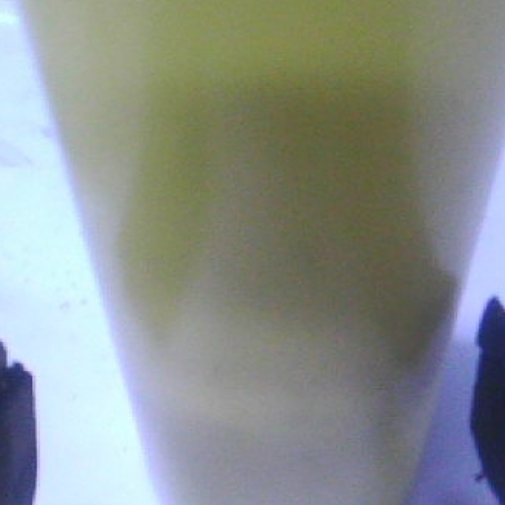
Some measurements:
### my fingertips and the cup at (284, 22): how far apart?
around 0.068 metres

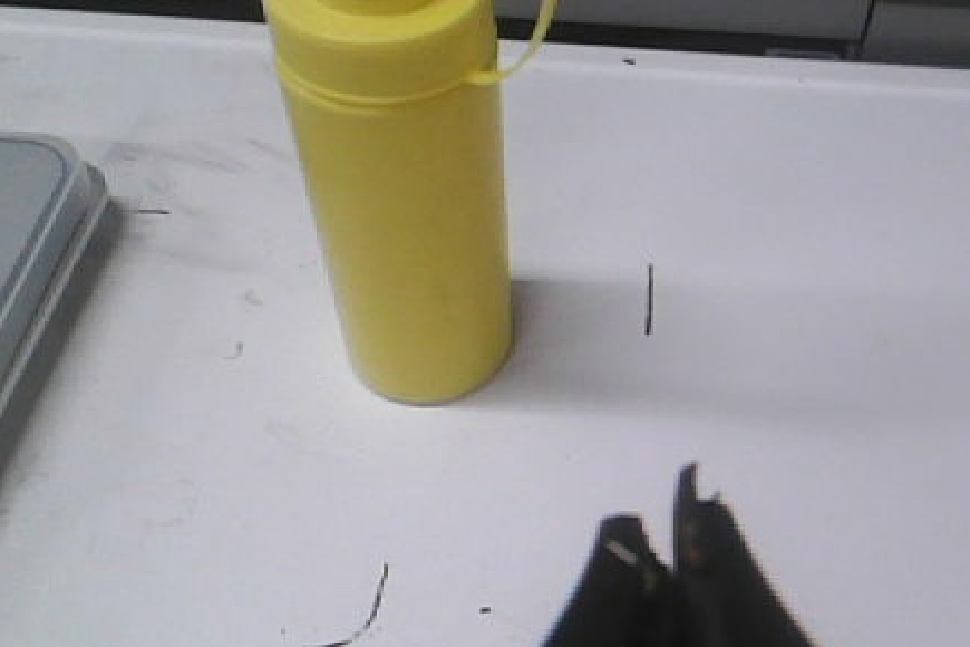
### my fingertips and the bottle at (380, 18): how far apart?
around 0.210 metres

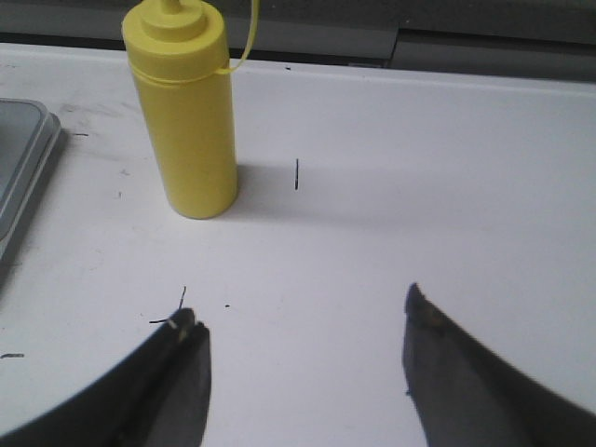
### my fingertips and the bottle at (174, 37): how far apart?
around 0.209 metres

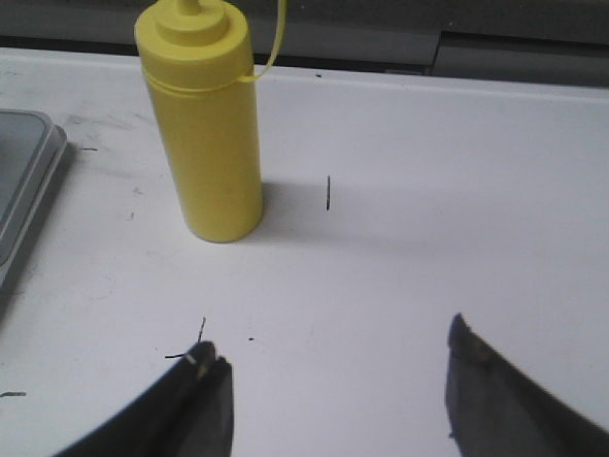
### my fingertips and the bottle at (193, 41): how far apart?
around 0.208 metres

